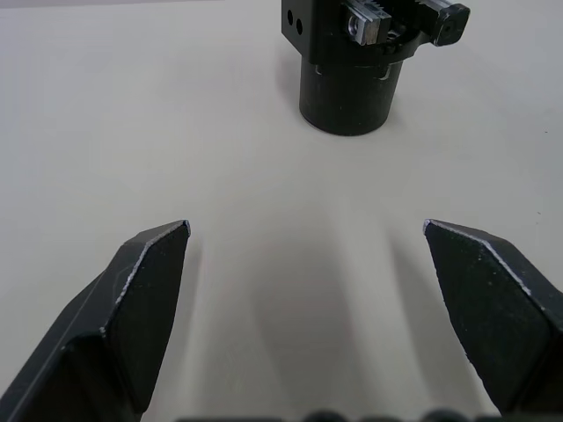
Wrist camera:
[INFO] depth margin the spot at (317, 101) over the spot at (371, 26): 47 mm
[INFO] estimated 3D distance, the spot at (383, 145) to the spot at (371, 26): 58 mm
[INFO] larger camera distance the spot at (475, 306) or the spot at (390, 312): the spot at (390, 312)
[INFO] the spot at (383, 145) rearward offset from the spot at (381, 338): 56 mm
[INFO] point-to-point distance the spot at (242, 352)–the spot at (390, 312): 48 mm
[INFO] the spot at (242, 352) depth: 104 mm
